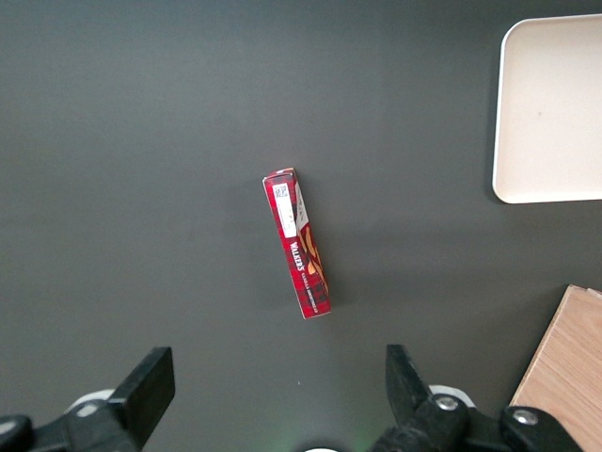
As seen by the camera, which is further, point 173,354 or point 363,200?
point 173,354

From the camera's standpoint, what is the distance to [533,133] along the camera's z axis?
21.94 inches

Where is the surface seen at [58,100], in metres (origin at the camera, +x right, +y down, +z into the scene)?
(-0.382, -0.204, 0.566)

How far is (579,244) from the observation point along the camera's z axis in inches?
23.55

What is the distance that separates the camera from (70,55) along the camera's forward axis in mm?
549

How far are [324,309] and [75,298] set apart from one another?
1.481 feet

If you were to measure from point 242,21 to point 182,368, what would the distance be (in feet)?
1.95

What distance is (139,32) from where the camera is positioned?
0.54 m

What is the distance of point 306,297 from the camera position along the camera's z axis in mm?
521

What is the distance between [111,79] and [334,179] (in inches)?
14.82

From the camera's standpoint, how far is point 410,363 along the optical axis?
128 millimetres

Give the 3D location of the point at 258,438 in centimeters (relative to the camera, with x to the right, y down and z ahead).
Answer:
(-8.9, 40.4, 70.8)

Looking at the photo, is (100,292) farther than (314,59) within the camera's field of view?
Yes

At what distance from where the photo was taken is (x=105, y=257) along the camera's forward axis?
626 millimetres

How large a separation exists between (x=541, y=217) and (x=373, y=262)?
0.918ft

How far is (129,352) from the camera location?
0.67 meters

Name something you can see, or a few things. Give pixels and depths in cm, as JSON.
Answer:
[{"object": "box", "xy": [297, 243], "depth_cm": 50.0}]

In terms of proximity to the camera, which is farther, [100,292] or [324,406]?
[324,406]
